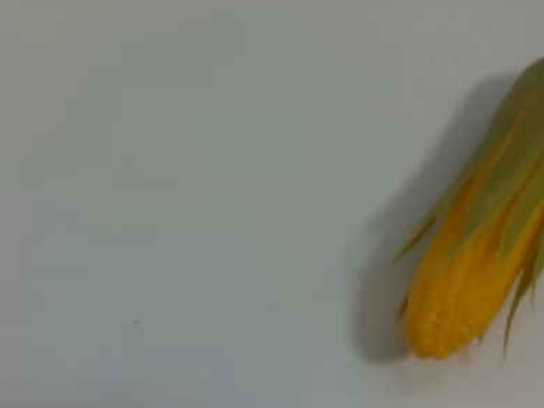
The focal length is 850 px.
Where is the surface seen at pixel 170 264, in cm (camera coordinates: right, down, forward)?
(-5.1, 3.0, 42.6)

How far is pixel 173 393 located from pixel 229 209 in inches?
4.07

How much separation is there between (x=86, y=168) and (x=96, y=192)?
0.050ft

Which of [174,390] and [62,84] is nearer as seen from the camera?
[174,390]

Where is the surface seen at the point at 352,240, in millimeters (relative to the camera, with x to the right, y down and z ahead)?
(42, 19, 441)

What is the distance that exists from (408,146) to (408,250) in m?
0.062

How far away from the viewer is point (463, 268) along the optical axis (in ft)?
1.258

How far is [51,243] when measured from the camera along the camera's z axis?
1.398 feet

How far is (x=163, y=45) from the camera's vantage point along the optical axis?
1.589 feet

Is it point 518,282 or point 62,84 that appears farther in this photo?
point 62,84

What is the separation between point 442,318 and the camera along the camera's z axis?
0.381 m

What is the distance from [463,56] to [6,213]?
26.5 centimetres

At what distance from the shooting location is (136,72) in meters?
0.476

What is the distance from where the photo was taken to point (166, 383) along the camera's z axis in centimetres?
39.3

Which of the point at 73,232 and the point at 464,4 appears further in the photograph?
the point at 464,4

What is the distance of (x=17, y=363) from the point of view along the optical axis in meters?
0.392

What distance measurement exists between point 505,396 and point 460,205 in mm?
93

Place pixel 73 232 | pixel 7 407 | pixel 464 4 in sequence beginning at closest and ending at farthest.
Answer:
pixel 7 407 < pixel 73 232 < pixel 464 4

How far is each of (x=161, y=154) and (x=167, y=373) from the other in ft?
0.401

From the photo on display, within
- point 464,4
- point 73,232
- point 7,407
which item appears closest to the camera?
point 7,407

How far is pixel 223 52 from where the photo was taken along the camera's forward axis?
19.09 inches

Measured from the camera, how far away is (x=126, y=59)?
0.479m

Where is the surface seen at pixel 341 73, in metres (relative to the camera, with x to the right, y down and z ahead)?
(0.038, -0.072, 0.484)
